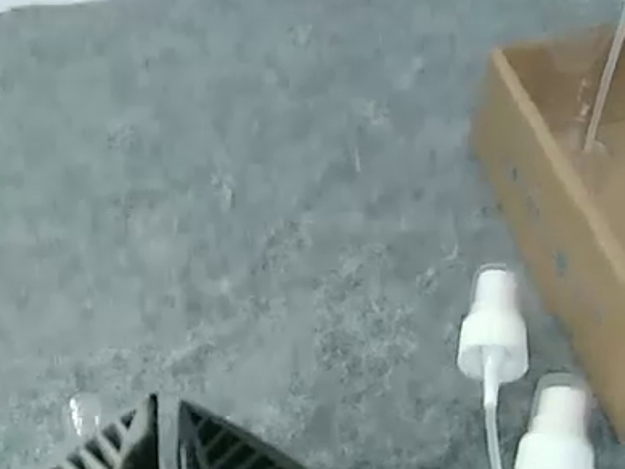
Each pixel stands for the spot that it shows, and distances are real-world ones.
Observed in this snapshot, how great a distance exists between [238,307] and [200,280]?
23mm

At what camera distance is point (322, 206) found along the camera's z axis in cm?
34.4

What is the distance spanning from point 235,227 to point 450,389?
0.121m

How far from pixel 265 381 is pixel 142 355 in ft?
0.171

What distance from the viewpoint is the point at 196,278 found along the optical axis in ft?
1.031

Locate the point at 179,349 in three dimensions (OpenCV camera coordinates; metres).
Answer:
(-0.054, 0.047, 0.291)

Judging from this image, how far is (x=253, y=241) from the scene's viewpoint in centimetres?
32.9

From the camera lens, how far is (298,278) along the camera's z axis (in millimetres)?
315

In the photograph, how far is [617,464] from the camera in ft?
0.842

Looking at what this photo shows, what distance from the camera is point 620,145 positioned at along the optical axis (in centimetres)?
36.8

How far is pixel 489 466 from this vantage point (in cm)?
26.3

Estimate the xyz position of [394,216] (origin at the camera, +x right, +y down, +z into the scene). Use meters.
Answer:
(0.037, -0.008, 0.339)

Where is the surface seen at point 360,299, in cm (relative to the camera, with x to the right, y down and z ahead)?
(2.0, 2.8, 30.8)

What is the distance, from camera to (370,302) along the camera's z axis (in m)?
0.307

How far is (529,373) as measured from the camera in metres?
0.284

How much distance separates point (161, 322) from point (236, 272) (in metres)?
0.041

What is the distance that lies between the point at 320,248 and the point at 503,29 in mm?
193
